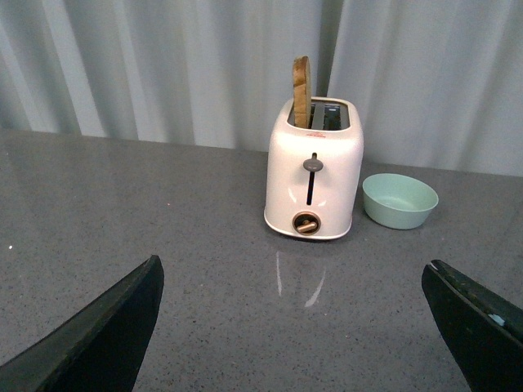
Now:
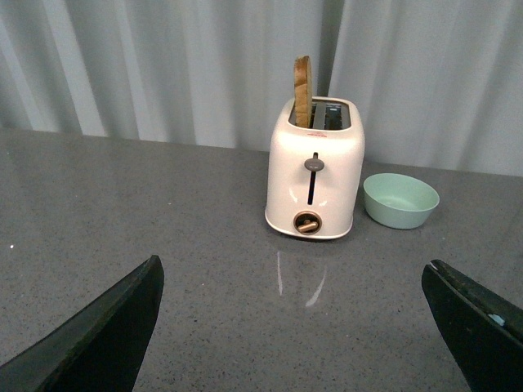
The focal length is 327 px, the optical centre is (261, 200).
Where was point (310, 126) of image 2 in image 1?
[309, 126]
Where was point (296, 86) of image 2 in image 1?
[295, 86]
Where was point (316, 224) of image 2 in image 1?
[315, 224]
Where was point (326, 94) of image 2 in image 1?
[325, 94]
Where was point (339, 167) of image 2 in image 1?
[338, 168]
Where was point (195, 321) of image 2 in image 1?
[194, 322]
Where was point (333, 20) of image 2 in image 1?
[331, 21]
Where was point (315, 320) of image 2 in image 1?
[314, 321]
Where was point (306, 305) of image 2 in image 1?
[305, 306]
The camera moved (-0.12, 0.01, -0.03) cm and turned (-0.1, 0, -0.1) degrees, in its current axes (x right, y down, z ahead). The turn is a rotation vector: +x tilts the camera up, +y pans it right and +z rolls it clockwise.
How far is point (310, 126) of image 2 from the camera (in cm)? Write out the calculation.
Match in image 1: (309, 126)
Lens distortion: small
Corrected for the turn = (309, 126) rotated by (0.1, 0, 0.1) degrees = (309, 125)
Parallax in x = 309 - 310 = -1 px, too small to triangulate
Depth ~ 49.0 cm
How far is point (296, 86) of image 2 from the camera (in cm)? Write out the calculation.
Match in image 1: (295, 86)
Lens distortion: small
Corrected for the turn = (295, 86) rotated by (0.1, 0, 0.1) degrees = (295, 85)
Parallax in x = 295 - 296 = -1 px, too small to triangulate
Depth ~ 44.4 cm
